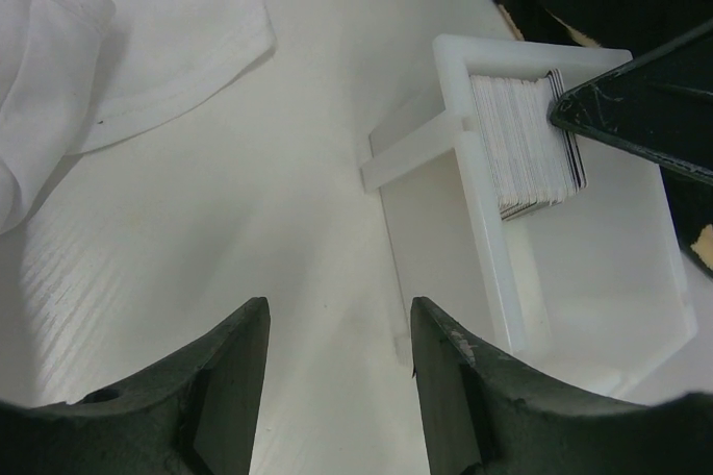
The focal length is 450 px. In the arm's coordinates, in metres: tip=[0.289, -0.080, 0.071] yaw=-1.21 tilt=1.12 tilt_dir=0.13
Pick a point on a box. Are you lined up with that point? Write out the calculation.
Box: at (563, 271)
Spot straight below the gripper: (281, 315)
Offset right in the image: about 0.161 m
Offset up in the image: about 0.027 m
Image right, in the arm's axes = (cos(yaw), sin(yaw)) = (cos(-1.21), sin(-1.21)) = (0.353, -0.936)
Image up, in the arm's axes = (-sin(yaw), cos(yaw)) = (0.936, 0.353)
Move = offset right * image right + offset up * image up = 0.161 * (0.353, -0.936) + 0.027 * (0.936, 0.353) = (0.082, -0.141) m
Goal = tip + move = (0.289, -0.080) + (0.082, -0.141) = (0.371, -0.221) m
Distance to move = sqrt(0.082^2 + (-0.141)^2) = 0.163 m
Lined up (within 0.02 m)? 0.163 >= 0.02, so no
